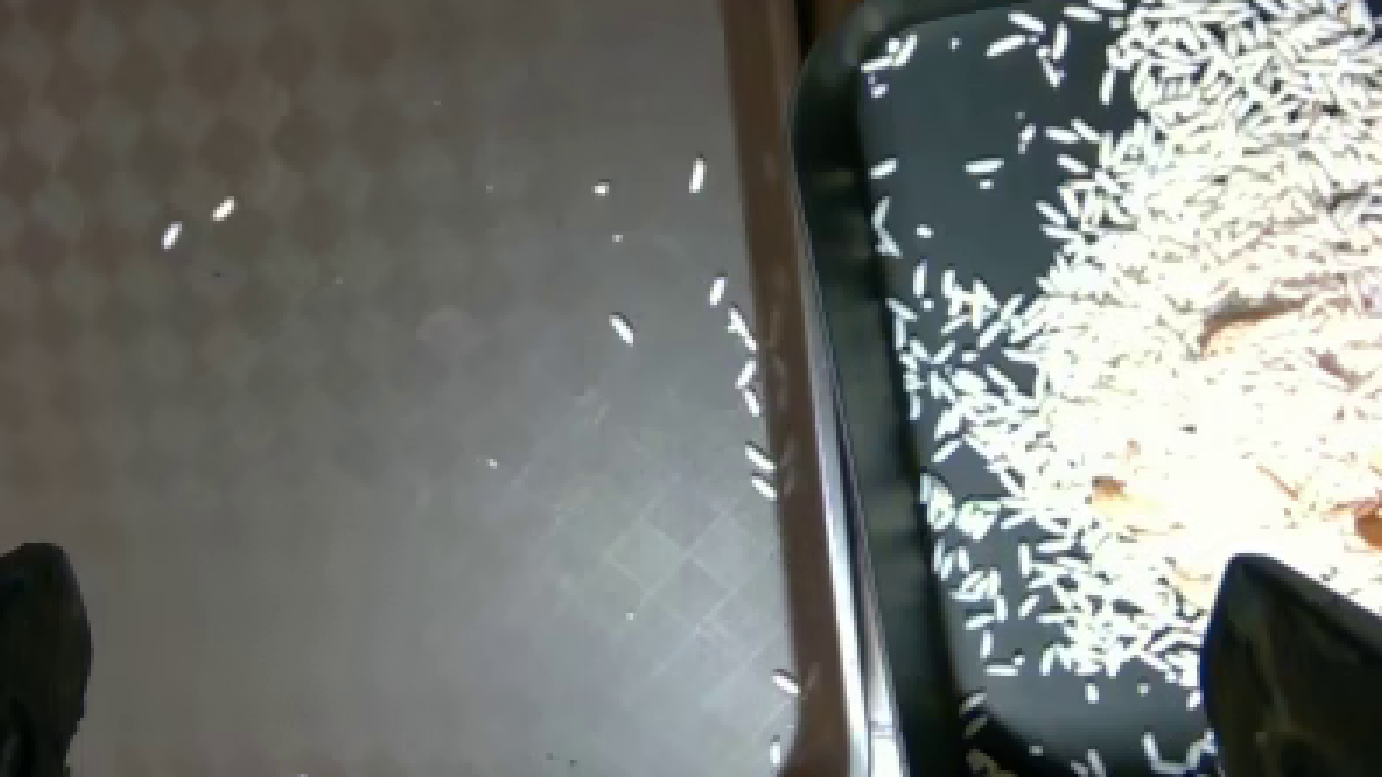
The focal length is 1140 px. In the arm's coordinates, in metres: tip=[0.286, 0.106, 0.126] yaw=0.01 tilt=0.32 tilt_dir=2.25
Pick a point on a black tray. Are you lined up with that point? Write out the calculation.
Black tray: at (956, 106)
Spot straight below the gripper: (769, 294)
Gap right in the picture ≈ 0.033 m
Gap up in the picture ≈ 0.038 m
Picture right, in the arm's axes = (cos(yaw), sin(yaw)) = (cos(0.01), sin(0.01)) = (1.000, 0.010)
Picture up, in the arm's axes = (-sin(yaw), cos(yaw)) = (-0.010, 1.000)
Move = gap right × picture right + gap up × picture up = 0.033 × (1.000, 0.010) + 0.038 × (-0.010, 1.000) = (0.033, 0.038) m
Target = tip + move = (0.286, 0.106) + (0.033, 0.038) = (0.319, 0.144) m
Distance to move = √(0.033² + 0.038²) = 0.050 m
Lined up (within 0.02 m)? 0.050 ≥ 0.02, so no
